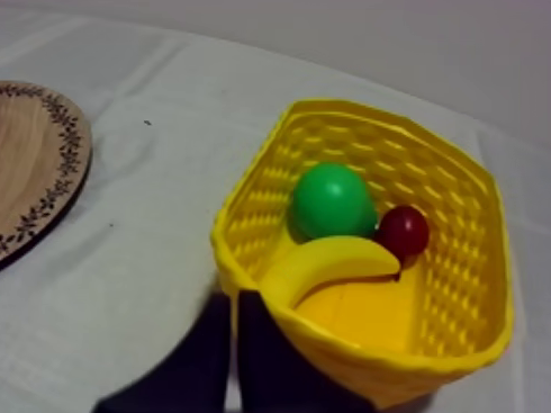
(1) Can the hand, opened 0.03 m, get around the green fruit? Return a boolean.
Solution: false
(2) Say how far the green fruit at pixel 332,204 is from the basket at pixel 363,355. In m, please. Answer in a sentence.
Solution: The real-world distance between the green fruit at pixel 332,204 and the basket at pixel 363,355 is approximately 0.162 m.
